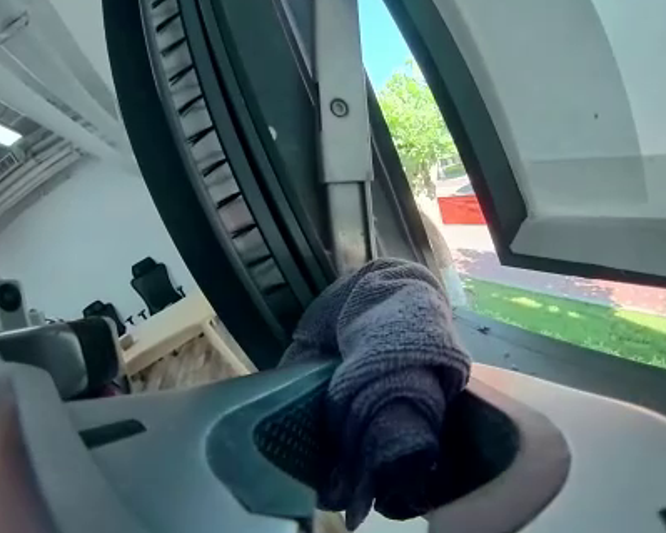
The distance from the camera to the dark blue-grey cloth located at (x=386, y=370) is 7.9 cm.
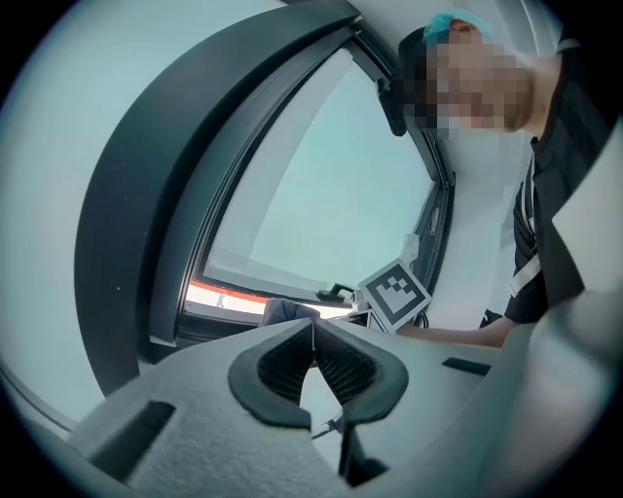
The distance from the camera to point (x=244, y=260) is 33.4 cm.
